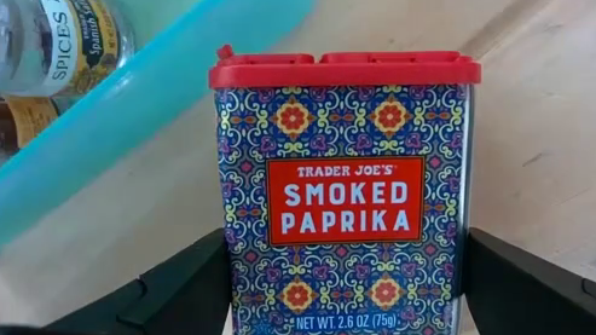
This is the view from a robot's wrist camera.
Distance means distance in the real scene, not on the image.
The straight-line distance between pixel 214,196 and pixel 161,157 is 3 centimeters.
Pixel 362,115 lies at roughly 8 centimeters from the camera.
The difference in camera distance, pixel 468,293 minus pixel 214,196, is -7 centimeters.
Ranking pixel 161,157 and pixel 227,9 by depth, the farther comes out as pixel 161,157.
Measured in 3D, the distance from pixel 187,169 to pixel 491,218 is 12 centimeters.
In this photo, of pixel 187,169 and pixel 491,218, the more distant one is pixel 187,169.
